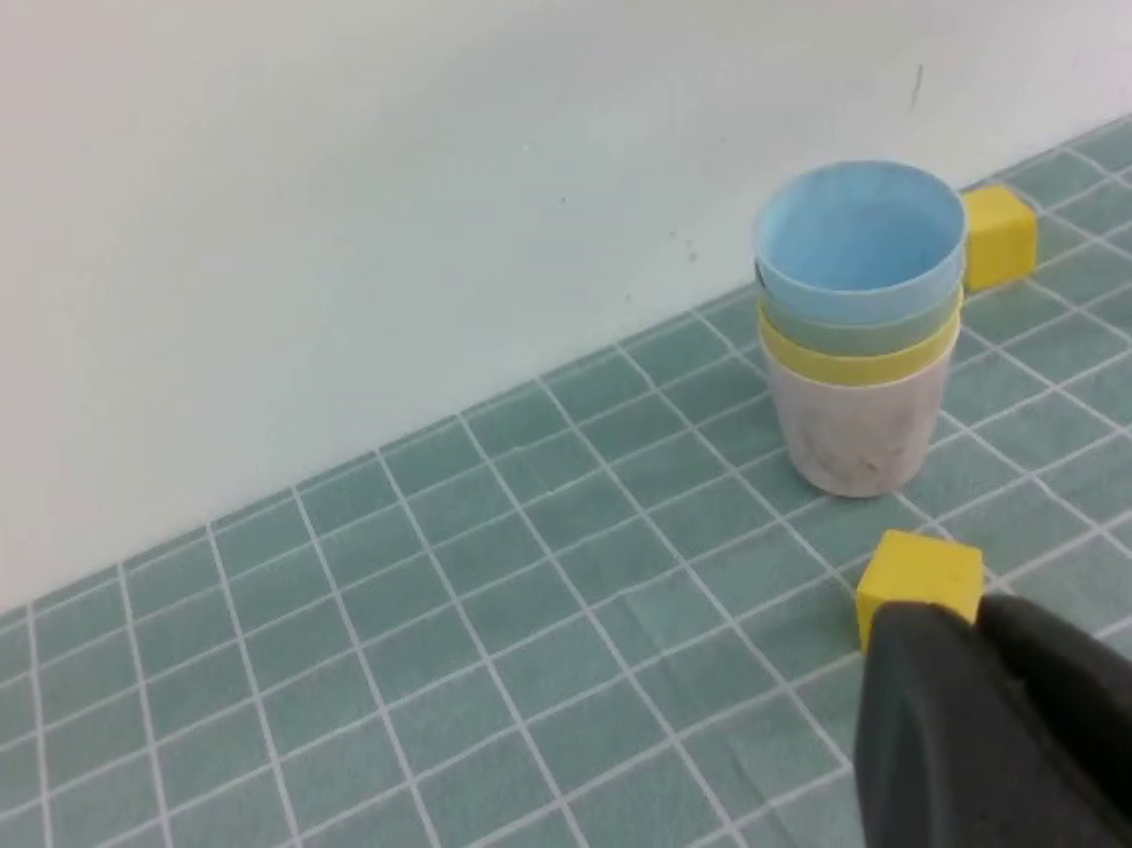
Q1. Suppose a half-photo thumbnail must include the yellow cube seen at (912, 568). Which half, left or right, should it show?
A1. right

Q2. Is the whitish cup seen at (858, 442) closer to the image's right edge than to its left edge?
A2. yes

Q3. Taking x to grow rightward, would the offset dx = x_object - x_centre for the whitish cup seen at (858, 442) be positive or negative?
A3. positive

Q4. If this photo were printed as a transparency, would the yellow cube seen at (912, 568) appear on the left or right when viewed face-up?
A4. right

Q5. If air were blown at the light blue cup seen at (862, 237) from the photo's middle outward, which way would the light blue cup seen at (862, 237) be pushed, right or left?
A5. right

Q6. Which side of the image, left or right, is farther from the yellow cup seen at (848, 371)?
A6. left

